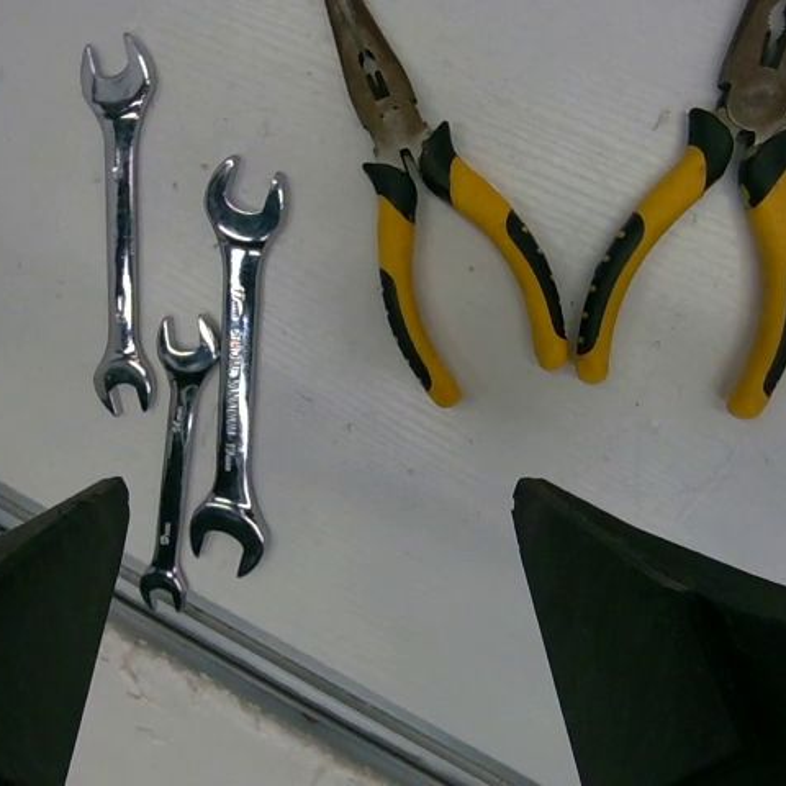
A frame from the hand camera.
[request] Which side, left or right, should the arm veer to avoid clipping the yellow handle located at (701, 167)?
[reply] left
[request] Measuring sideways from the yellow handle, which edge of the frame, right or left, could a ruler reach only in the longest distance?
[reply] left
